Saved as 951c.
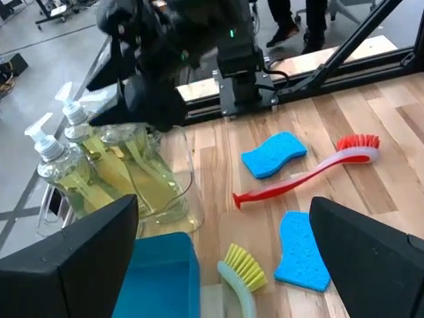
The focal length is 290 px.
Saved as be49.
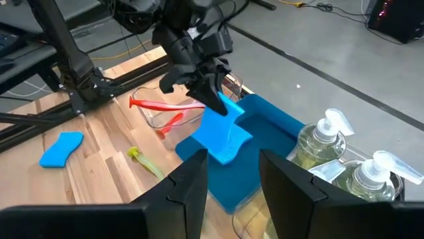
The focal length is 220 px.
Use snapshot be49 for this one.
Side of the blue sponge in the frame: left.
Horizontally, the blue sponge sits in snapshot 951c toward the right.
